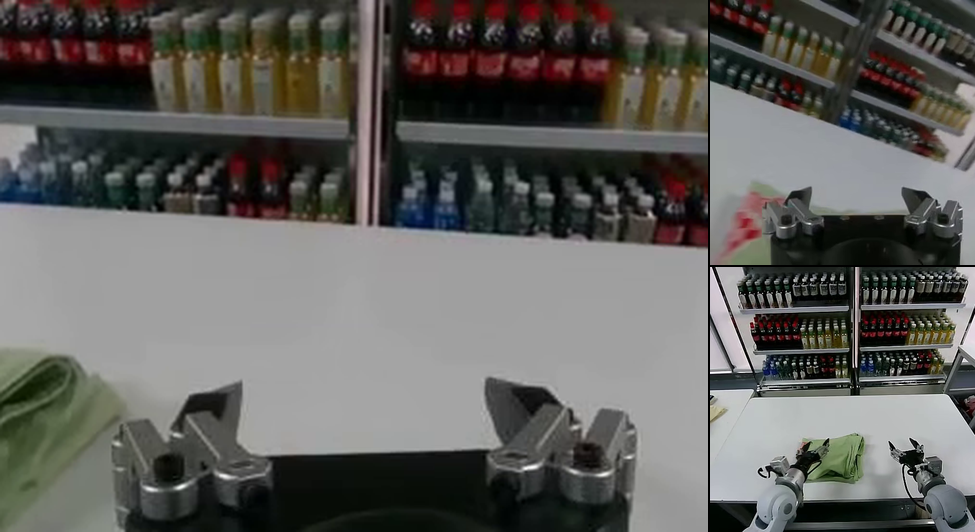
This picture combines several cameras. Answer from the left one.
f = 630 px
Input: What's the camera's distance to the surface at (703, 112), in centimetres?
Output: 125.9
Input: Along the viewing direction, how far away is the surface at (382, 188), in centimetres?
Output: 135.5
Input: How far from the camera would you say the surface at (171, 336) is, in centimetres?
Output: 41.8
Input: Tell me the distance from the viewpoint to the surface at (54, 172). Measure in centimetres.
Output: 147.9
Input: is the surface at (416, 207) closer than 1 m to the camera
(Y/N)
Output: N.
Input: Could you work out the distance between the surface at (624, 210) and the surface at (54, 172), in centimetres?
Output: 129.0
